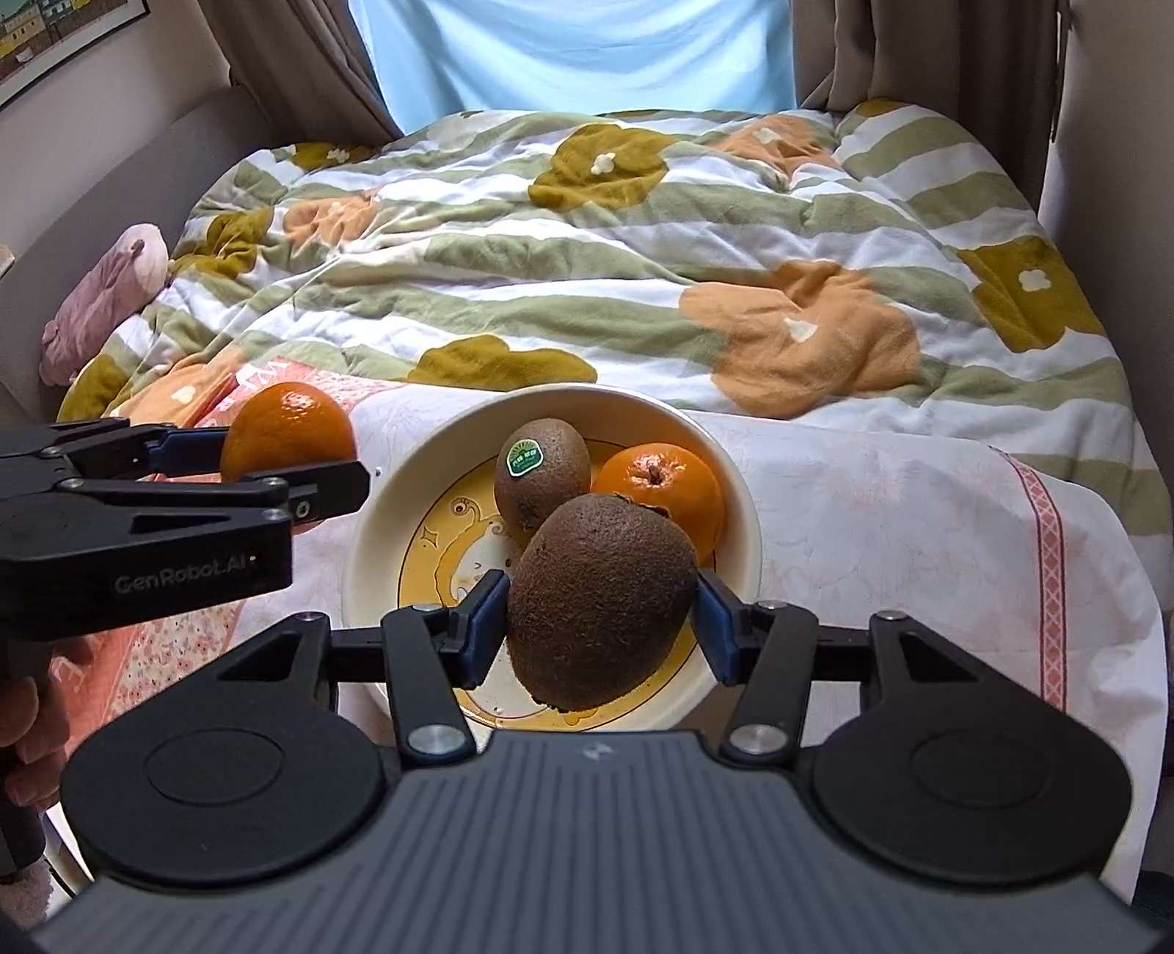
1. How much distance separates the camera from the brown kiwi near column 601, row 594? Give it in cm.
approximately 11.8 cm
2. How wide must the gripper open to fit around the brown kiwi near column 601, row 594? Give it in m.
approximately 0.041 m
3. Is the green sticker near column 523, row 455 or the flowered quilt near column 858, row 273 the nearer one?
the green sticker
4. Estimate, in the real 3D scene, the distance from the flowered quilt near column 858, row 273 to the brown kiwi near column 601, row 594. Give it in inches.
approximately 25.3 in
